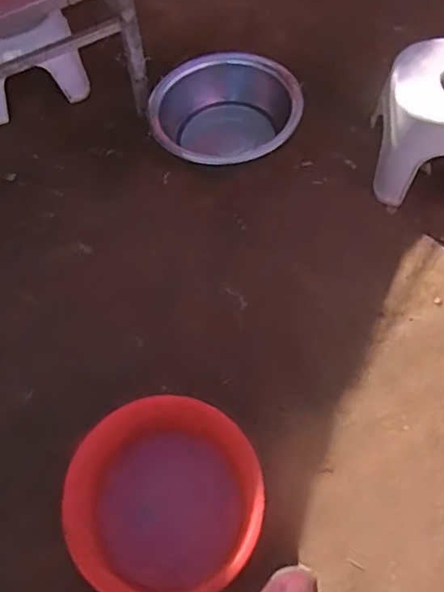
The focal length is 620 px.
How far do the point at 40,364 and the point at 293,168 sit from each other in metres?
0.871

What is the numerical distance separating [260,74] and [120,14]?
0.414 m

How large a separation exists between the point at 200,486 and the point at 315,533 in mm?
258

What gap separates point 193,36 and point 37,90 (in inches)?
22.39

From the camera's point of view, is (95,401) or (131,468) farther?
(95,401)

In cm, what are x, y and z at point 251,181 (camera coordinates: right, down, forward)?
(8.2, -32.6, 175.4)

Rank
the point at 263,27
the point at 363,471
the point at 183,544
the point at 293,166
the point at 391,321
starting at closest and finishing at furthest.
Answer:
the point at 183,544 < the point at 363,471 < the point at 391,321 < the point at 293,166 < the point at 263,27

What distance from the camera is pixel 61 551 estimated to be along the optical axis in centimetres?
127.7

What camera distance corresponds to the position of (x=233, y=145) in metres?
1.754

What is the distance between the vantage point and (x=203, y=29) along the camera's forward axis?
6.812 ft

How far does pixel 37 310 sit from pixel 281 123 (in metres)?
0.831

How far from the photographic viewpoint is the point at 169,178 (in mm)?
1767

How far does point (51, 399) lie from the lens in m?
1.459

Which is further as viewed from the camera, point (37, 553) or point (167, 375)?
point (167, 375)

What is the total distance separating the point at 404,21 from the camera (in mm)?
2142

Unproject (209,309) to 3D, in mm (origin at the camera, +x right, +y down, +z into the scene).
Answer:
(-31, 32, 1550)

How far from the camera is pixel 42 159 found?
1.863 m

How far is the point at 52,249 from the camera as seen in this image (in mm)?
1627

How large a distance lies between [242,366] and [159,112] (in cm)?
77.5

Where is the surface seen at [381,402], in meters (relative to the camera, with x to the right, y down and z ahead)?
(0.350, 0.231, 1.417)

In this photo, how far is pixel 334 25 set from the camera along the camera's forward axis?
213.4cm

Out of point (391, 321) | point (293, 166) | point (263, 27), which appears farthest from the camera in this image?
point (263, 27)
